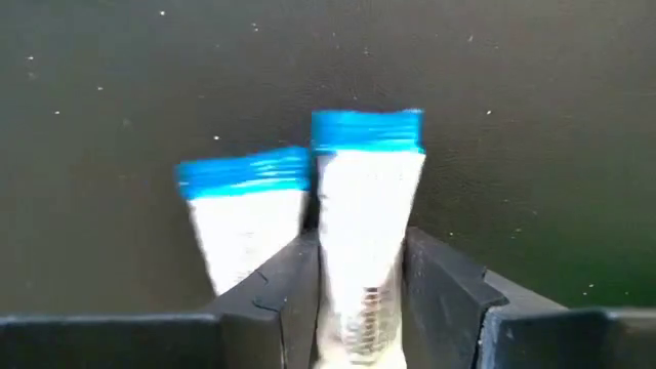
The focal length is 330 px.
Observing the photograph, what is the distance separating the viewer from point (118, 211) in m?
0.108

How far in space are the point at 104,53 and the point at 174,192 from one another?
0.150ft

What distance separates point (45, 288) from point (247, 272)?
0.077 metres

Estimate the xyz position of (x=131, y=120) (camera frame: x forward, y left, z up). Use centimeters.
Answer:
(10.2, 6.3, 2.0)

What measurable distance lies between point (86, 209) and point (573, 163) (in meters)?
0.159

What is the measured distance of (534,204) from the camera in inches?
4.25

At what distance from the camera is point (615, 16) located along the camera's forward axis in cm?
9.6

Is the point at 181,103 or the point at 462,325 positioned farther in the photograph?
the point at 181,103

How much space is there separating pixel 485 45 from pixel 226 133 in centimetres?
8.2

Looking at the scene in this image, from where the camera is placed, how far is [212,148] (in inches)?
4.10

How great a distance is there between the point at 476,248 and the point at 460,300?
0.049 m

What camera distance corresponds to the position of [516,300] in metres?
0.061

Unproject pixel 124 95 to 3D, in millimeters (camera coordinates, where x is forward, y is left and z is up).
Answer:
(101, 64, 27)

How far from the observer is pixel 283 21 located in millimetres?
96

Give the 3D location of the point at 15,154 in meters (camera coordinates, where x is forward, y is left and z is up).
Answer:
(0.104, 0.101, 0.010)

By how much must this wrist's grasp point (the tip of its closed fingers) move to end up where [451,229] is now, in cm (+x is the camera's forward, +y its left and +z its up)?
(0.1, -2.8, 0.4)

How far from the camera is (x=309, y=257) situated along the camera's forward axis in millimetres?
81

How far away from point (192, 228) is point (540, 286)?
0.120 meters

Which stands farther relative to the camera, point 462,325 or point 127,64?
point 127,64

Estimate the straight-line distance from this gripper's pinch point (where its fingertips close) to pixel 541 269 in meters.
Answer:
0.061

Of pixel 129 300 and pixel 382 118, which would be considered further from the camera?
pixel 129 300

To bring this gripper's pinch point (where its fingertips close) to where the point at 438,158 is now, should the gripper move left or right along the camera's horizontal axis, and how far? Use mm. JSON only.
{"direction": "right", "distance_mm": 22}

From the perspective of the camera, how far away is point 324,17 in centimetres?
9.6

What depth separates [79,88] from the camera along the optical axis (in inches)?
3.95

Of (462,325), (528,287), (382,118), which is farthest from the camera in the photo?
(528,287)

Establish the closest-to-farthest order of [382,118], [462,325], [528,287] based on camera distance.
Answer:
[462,325], [382,118], [528,287]

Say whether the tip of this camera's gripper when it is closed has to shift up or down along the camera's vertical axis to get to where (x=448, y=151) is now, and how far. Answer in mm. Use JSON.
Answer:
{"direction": "up", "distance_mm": 29}
